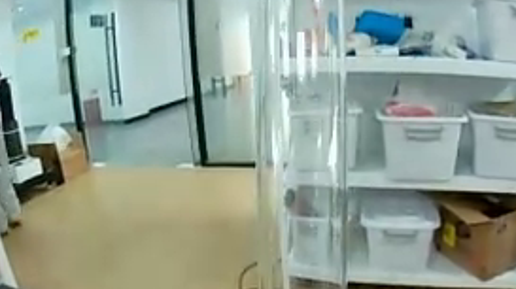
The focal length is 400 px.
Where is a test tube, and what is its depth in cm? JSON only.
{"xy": [299, 67], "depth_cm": 9.0}
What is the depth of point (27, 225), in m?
2.528
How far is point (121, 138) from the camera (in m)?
4.092
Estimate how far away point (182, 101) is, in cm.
383.9
